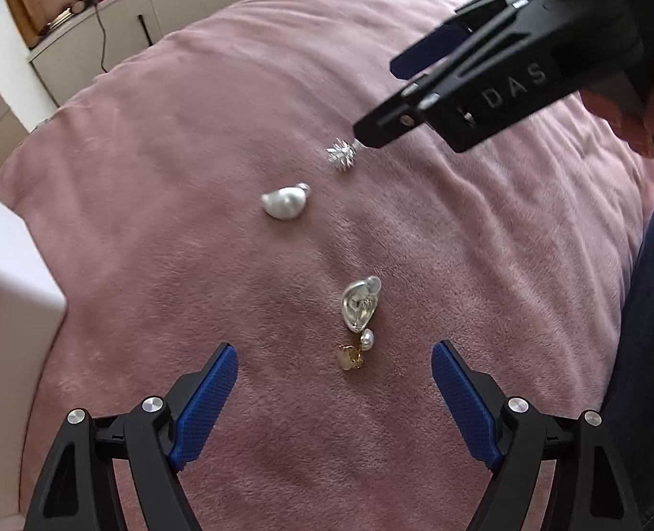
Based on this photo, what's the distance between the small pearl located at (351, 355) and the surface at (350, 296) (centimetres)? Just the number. 2.9
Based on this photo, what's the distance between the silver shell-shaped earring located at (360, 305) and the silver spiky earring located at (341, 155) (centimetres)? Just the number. 9.4
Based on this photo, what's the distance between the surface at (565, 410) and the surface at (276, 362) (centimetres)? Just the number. 16.9
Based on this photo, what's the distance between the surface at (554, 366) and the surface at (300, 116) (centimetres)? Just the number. 23.1
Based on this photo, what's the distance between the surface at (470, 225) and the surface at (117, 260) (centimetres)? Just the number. 21.8
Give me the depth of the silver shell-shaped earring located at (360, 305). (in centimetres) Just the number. 14.5
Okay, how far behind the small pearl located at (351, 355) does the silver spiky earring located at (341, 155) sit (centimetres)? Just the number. 3.8
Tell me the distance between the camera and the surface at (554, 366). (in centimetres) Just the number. 12.3
